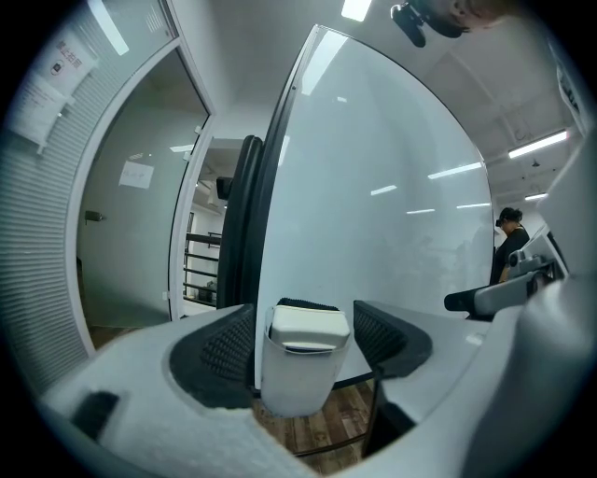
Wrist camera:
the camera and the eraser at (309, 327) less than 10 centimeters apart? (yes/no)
Yes
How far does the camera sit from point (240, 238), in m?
Around 0.125 meters
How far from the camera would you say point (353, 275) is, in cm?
Around 16.1 centimeters
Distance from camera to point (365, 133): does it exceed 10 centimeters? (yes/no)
Yes
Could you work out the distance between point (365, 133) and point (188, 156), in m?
Around 1.651 meters
